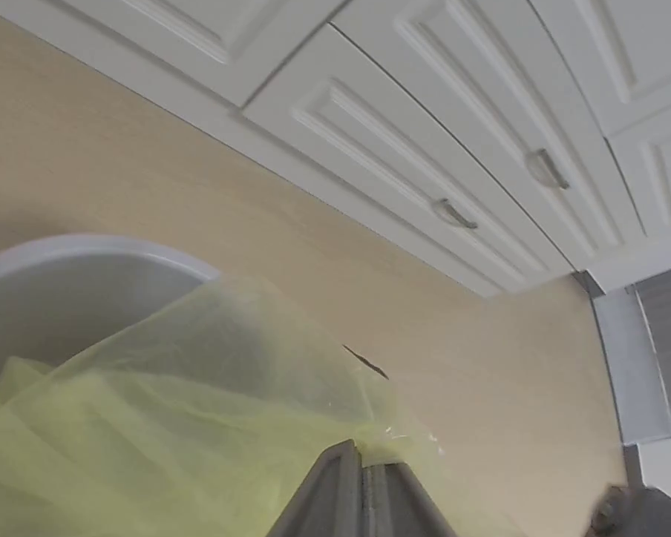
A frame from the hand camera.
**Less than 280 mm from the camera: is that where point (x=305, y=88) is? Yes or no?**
No

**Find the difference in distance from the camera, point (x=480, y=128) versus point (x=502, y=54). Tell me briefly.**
I'd say 104 mm.

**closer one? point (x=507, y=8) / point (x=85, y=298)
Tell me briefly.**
That's point (x=85, y=298).

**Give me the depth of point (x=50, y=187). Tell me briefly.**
The camera is 368 mm from point (x=50, y=187).

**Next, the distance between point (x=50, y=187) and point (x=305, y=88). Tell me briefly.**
Estimated: 326 mm.

